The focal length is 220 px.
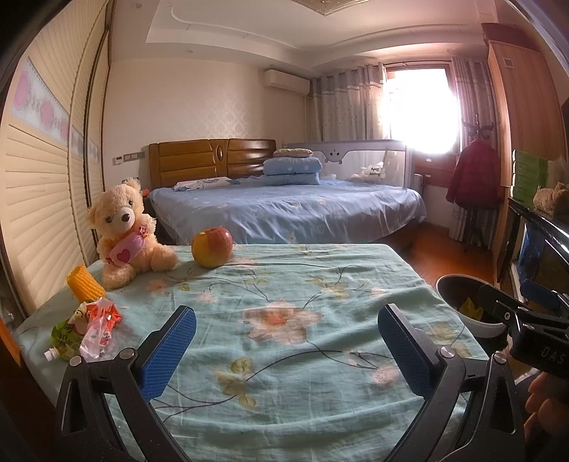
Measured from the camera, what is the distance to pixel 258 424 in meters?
0.146

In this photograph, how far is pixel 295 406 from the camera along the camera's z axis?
166 millimetres

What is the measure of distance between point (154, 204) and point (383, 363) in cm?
201.1

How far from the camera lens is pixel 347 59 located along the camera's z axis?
2.154 meters

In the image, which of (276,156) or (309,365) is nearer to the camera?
(309,365)

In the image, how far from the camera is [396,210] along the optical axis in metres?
1.251

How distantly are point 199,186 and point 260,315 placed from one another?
1959 millimetres

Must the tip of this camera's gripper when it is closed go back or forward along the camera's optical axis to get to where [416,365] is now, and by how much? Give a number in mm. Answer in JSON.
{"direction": "back", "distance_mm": 66}

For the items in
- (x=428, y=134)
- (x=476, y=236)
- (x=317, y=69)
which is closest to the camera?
(x=476, y=236)

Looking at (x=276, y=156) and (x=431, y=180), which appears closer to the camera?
(x=276, y=156)

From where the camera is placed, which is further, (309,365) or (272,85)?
(272,85)

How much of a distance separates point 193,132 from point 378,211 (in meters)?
2.270

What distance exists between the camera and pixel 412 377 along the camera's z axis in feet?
0.215

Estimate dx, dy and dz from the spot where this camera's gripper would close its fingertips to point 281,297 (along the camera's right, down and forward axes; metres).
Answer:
(-0.011, 0.053, 0.220)

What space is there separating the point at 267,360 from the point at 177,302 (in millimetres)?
195

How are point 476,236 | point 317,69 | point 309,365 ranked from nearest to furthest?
1. point 309,365
2. point 476,236
3. point 317,69

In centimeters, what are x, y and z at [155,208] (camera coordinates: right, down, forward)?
(-116.3, -31.0, 165.4)

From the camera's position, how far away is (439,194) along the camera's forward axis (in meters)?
2.111

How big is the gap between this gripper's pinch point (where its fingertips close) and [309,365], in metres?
0.134

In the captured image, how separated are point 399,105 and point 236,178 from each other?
2377 millimetres

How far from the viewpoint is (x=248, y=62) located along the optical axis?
220.9 centimetres

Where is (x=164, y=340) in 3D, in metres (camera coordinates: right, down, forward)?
(-0.053, 0.042, 0.077)

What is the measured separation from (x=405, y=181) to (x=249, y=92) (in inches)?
92.65

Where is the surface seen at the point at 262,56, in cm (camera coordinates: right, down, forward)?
(-33.0, -245.7, 208.3)

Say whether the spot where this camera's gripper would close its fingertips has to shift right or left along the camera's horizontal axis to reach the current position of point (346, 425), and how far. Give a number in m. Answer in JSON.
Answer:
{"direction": "right", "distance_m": 0.051}

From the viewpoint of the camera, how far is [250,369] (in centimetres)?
21.1

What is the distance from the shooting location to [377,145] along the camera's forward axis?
1877 millimetres
